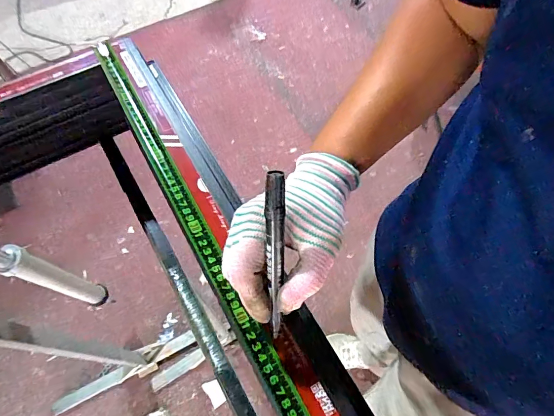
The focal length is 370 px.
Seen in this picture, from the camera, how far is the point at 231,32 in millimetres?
2132

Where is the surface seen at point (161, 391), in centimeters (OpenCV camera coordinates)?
(-39.0, 61.5, 125.8)

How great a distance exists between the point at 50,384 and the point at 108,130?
1.13m

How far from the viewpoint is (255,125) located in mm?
1863

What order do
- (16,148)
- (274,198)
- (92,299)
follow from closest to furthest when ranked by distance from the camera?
(274,198) < (16,148) < (92,299)

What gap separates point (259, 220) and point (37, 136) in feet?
1.43

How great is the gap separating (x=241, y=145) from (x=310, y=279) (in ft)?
5.15

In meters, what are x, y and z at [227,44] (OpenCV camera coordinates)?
(-0.278, -0.916, 2.099)

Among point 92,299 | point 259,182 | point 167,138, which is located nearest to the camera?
point 167,138

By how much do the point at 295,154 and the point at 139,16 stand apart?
5.029 ft

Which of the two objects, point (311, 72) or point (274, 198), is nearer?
point (274, 198)

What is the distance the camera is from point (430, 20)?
362mm

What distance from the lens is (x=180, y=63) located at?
2.01 metres

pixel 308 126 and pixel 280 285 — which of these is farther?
pixel 308 126

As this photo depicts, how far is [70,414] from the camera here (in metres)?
1.25

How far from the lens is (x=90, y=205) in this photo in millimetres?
1616

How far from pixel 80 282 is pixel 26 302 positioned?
0.46m

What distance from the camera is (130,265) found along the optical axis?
1.48 metres

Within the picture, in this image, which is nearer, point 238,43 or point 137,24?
point 238,43

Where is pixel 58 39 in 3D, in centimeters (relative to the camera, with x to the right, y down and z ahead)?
(-129.0, -99.3, 220.8)

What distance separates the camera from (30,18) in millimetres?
2218

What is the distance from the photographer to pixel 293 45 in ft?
6.91

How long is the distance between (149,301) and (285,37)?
158.7 cm
